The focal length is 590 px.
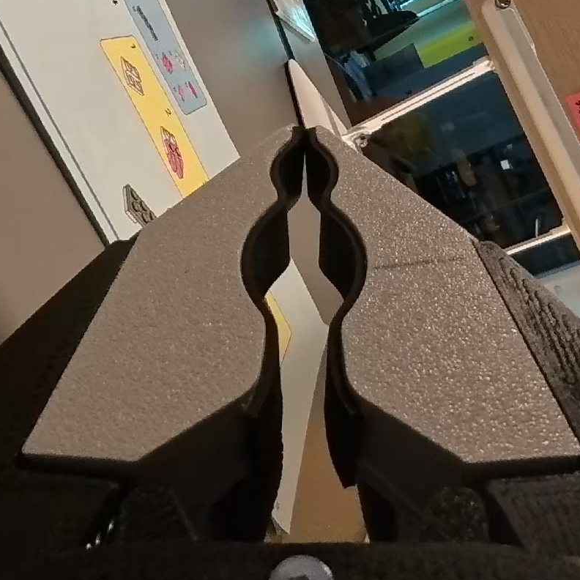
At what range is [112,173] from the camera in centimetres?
18.0

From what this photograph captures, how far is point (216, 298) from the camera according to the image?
0.087 metres

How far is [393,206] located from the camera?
0.103m

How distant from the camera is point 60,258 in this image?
0.496ft
